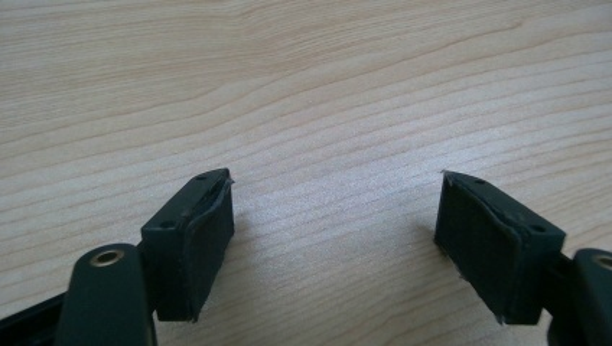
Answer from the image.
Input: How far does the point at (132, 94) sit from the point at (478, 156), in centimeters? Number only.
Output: 14.9
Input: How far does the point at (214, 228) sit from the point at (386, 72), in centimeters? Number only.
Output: 11.0
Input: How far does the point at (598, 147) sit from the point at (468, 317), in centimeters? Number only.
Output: 9.8
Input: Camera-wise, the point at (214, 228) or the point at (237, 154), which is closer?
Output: point at (214, 228)
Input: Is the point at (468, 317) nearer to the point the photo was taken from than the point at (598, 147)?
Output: Yes
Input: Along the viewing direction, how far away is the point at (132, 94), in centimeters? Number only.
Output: 13.5
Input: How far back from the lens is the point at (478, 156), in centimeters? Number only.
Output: 12.8
